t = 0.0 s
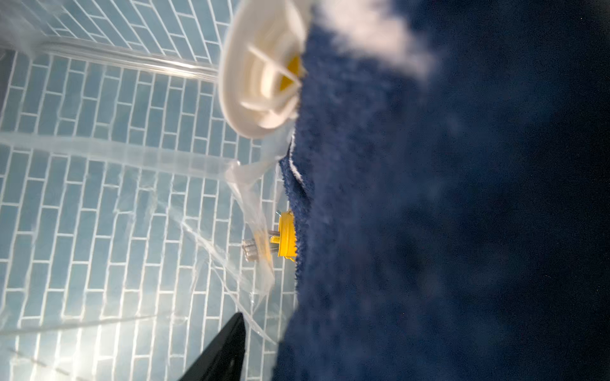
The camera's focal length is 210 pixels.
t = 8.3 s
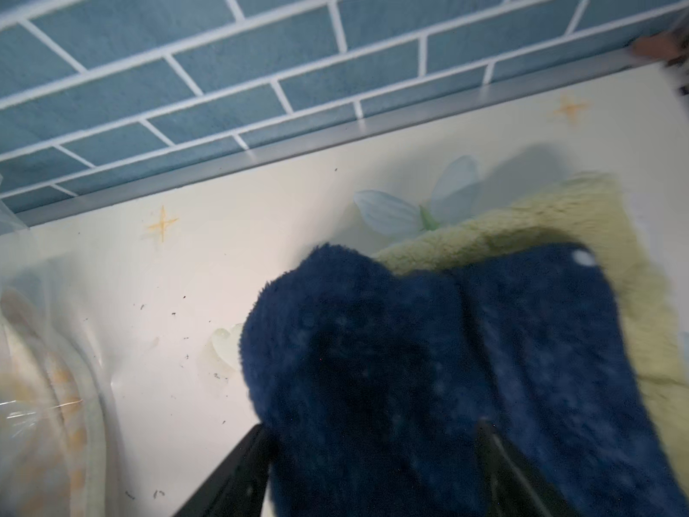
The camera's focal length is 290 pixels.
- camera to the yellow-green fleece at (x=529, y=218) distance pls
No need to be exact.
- 18 centimetres
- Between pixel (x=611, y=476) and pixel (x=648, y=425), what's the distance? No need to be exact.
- 3 centimetres
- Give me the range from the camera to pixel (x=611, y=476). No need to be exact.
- 12 centimetres
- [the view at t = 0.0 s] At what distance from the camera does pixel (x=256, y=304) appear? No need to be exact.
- 60 centimetres
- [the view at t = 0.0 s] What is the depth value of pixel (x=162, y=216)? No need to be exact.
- 58 centimetres
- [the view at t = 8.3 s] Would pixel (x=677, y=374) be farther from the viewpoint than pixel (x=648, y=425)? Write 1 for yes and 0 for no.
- 1
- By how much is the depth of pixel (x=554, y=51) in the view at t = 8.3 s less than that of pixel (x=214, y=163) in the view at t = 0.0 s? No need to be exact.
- 36 centimetres
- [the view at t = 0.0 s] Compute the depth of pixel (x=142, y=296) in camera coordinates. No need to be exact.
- 55 centimetres
